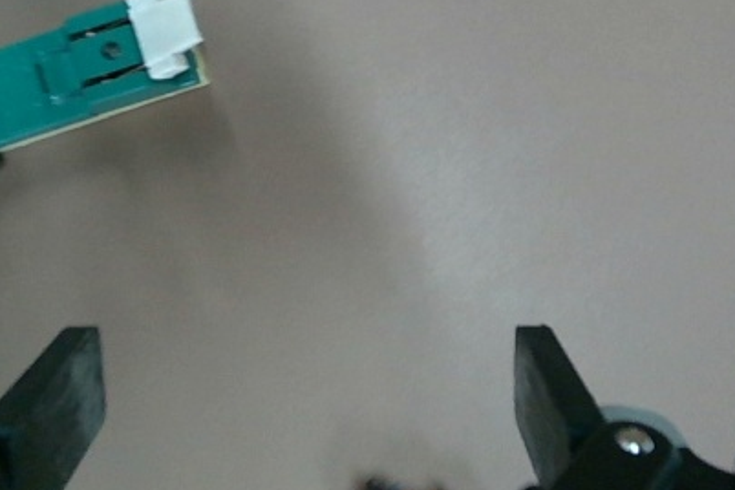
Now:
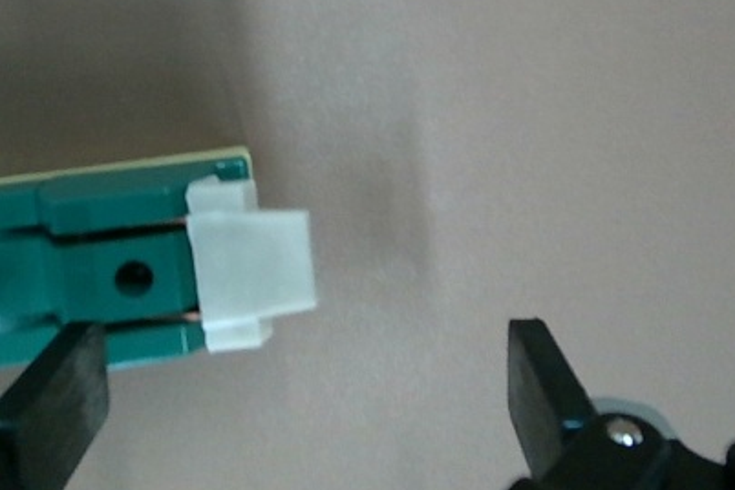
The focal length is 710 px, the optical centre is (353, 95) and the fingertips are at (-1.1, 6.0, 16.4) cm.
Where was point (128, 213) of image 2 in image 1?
[102, 17]
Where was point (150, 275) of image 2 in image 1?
[119, 47]
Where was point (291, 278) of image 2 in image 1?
[184, 27]
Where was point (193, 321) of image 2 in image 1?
[146, 68]
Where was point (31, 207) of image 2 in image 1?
[61, 34]
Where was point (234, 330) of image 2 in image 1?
[162, 62]
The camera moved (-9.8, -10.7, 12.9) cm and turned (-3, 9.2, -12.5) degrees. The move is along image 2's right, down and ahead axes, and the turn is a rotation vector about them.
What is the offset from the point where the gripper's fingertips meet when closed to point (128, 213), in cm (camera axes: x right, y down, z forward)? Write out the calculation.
In image 1: (102, 17)
Lens distortion: small
Without the rotation = (102, 17) rotated by (3, -9.2, 12.5) degrees = (-8, -98)
Disparity in y = -98 - 213 = -311 px
Pixels from centre = -98 - 95 = -193 px
Depth = (focal length * move down - pixels from centre * move ahead) / disparity = (710 * (-10.7) - (-193) * 12.9) / (-311) = (-7597 - (-2489.7)) / (-311) = -5107.3 / (-311) = 16.4 cm
Right of the camera = (x - centre x) * depth / focal length = (128 - 353) * 16.4 / 710 = -5.2 cm
Down from the camera = (y - centre y) * depth / focal length = (213 - 95) * 16.4 / 710 = 2.7 cm
From the fingertips = (right, down, depth) - fingertips = (-5.2, 2.7, 16.4) - (-1.1, 6.0, 16.4) = (-4.1, -3.3, 0.0) cm
If I closed now, would that point be between the fingertips? no
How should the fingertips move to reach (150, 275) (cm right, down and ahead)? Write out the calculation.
In image 1: (119, 47)
Lens distortion: small
Without the rotation = (119, 47) rotated by (3, -9.2, 12.5) degrees = (5, -61)
Disparity in y = -61 - 275 = -336 px
Pixels from centre = -61 - 95 = -156 px
Depth = (focal length * move down - pixels from centre * move ahead) / disparity = (710 * (-10.7) - (-156) * 12.9) / (-336) = (-7597 - (-2012.4)) / (-336) = -5584.6 / (-336) = 16.6 cm
Right of the camera = (x - centre x) * depth / focal length = (150 - 353) * 16.6 / 710 = -4.7 cm
Down from the camera = (y - centre y) * depth / focal length = (275 - 95) * 16.6 / 710 = 4.2 cm
From the fingertips = (right, down, depth) - fingertips = (-4.7, 4.2, 16.6) - (-1.1, 6.0, 16.4) = (-3.6, -1.8, 0.2) cm
If I closed now, would that point be between the fingertips? maybe
